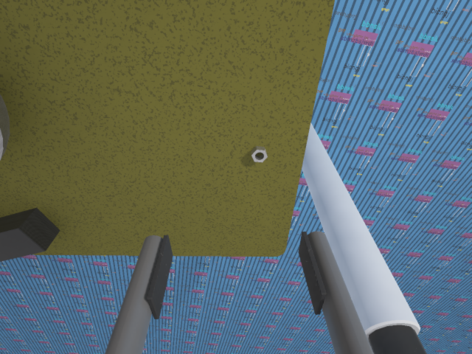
Camera view: the block left or right of the gripper?
Left.

Tell me the sideways distance I'd have to cover to line up with the nut. I need it in inches.
1.0 in right.

Approach-axis distance from fingertips to the nut, please. I need it in inches.
4.7 in.

Check whether point (x=214, y=144) lies right of the TCP.
No.

